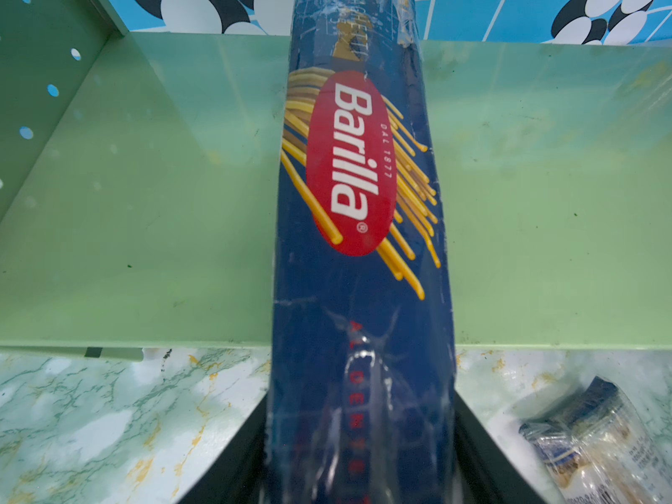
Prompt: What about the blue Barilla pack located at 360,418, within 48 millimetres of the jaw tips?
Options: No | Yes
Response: Yes

